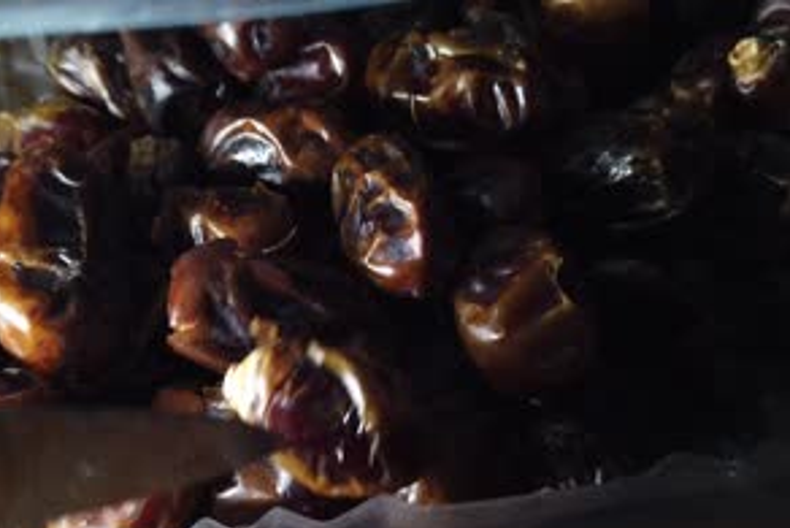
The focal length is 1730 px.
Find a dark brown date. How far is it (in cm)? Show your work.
Location: (60, 264)
Edge pixels: (58, 375), (60, 150)
Apparent span = √((60 - 58)² + (375 - 150)²) = 225 px
Real span ≈ 3.5 cm
Depth = focal length · real span / apparent span = 1730 · 3.5 / 225 = 26.9 cm
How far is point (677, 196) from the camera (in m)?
0.273
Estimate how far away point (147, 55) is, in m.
0.296
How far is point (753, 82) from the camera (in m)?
0.283
